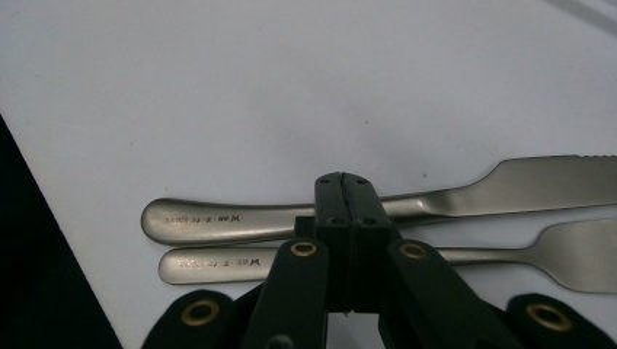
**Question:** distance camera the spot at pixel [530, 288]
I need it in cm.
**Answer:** Roughly 10.2 cm

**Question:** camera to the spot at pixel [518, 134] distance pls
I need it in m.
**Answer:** Roughly 0.124 m

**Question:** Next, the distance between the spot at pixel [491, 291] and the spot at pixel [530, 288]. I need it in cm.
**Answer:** Roughly 1.3 cm

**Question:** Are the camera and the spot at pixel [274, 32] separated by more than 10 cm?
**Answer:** Yes

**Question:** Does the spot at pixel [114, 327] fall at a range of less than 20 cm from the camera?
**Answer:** Yes

